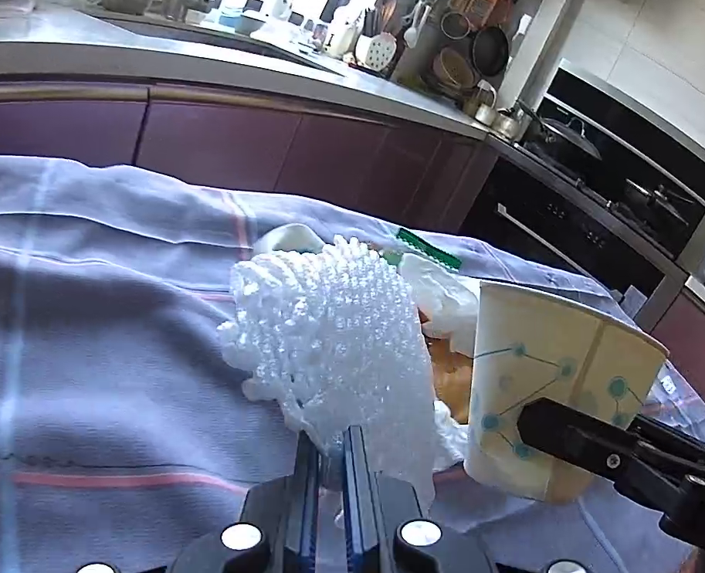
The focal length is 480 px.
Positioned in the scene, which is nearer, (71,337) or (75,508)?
(75,508)

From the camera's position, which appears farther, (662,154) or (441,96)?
(441,96)

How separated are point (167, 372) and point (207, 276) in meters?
0.10

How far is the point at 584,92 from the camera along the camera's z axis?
6.046 feet

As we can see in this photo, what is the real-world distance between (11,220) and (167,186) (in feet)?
0.47

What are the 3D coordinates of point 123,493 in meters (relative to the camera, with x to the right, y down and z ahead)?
(-0.092, 0.082, 0.162)

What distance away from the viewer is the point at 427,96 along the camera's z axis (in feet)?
6.41

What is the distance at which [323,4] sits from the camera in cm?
164.2

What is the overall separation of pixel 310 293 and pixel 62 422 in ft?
0.43

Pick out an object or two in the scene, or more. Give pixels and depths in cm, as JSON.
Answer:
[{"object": "black stove", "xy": [615, 170], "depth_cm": 173.7}, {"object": "grey-blue cloth", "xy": [12, 324], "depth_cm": 20.3}]

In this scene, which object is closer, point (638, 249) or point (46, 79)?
point (46, 79)

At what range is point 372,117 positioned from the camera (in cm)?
109.8

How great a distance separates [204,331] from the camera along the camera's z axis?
260 mm

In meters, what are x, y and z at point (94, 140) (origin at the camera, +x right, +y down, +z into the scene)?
(-0.357, -0.211, 0.575)

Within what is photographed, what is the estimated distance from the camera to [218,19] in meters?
1.15

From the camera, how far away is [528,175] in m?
1.65

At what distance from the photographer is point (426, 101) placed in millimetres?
1685

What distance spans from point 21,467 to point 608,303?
79.4 centimetres
